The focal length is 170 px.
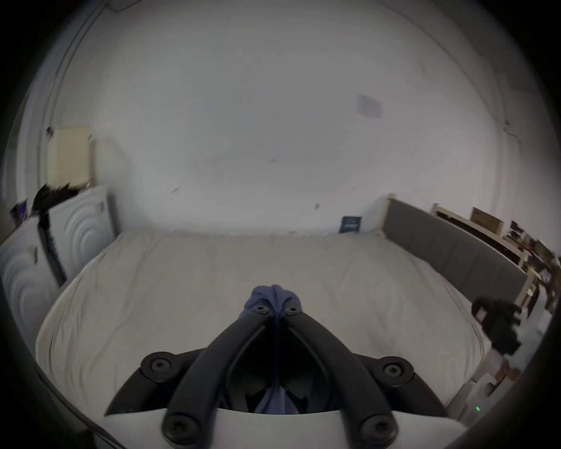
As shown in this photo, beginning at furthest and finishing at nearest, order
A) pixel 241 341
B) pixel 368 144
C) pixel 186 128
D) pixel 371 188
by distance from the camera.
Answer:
pixel 371 188 → pixel 368 144 → pixel 186 128 → pixel 241 341

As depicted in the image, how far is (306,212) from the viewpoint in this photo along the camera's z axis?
1146mm

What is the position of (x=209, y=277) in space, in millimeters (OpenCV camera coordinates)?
(-289, 209, 612)

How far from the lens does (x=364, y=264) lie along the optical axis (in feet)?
2.546

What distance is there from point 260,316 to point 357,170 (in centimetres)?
123.1

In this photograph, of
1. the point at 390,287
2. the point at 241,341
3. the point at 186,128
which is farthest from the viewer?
the point at 186,128

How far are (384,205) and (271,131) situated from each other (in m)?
1.016

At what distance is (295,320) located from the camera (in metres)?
0.080

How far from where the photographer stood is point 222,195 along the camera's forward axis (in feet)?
3.357

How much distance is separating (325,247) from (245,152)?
2.456ft

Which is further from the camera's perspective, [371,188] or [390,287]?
[371,188]

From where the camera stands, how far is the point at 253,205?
1076 mm

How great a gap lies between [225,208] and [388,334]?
1088 millimetres

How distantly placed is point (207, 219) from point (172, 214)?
272 mm

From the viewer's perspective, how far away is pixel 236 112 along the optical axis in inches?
33.04

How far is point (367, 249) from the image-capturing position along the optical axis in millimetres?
933

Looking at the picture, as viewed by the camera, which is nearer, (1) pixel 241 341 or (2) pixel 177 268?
(1) pixel 241 341

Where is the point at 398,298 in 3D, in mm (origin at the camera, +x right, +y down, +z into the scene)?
(494, 306, 538)

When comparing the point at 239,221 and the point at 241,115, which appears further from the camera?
the point at 239,221

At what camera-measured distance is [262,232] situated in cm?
114.9

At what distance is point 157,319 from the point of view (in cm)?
37.7

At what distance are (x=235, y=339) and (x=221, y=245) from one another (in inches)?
33.64

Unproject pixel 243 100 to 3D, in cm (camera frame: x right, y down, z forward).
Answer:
(-22.6, -76.2, 81.1)
